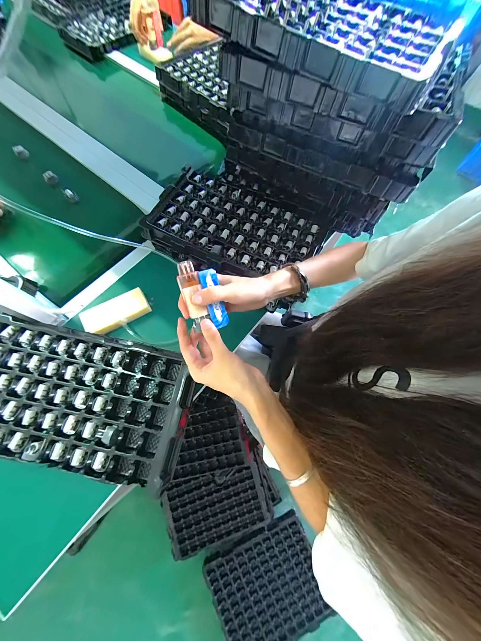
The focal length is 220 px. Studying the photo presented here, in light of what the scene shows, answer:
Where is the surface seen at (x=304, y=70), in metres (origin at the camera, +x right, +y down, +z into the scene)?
(0.087, -0.342, 0.307)

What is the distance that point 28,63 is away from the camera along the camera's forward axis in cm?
117.6

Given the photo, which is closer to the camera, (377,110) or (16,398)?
(377,110)

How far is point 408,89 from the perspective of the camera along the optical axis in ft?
0.91

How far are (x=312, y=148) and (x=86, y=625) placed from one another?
1672 mm

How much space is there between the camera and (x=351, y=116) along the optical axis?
0.33 metres

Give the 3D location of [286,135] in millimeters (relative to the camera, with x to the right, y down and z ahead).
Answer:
(79, -317, 385)

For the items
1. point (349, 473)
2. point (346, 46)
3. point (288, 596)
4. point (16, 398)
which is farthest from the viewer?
point (288, 596)

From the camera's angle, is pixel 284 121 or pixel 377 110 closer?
pixel 377 110

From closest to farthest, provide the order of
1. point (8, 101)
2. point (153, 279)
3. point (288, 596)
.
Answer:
point (153, 279), point (8, 101), point (288, 596)

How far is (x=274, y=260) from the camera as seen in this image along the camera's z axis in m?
0.45

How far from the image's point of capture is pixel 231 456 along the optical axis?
74.6 centimetres

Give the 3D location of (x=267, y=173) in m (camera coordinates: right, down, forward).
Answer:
(0.056, -0.315, 0.480)

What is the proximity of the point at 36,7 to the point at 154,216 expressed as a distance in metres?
1.15

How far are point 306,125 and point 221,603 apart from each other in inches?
56.58

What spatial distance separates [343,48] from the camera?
0.29m

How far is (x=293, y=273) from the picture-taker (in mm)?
344

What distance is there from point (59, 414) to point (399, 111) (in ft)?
2.14

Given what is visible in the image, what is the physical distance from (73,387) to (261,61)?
0.56 m

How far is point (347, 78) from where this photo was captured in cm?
29.1

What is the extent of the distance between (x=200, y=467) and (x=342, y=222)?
0.85m

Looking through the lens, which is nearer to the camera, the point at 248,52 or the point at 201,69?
the point at 248,52

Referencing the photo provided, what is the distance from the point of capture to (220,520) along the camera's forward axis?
33.73 inches
